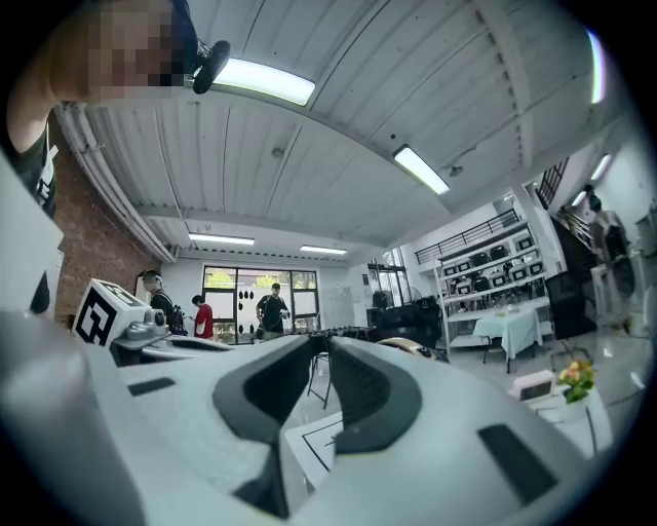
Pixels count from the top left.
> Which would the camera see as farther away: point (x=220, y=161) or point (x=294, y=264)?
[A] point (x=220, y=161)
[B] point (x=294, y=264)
[B]
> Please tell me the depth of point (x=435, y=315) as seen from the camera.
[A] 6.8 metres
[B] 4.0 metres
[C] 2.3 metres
[C]
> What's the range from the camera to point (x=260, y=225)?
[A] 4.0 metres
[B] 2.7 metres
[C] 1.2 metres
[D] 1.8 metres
[B]
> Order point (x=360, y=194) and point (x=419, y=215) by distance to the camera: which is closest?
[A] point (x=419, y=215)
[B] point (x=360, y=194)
[B]
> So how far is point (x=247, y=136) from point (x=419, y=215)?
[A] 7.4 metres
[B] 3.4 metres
[B]
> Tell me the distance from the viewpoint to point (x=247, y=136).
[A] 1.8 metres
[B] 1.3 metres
[B]
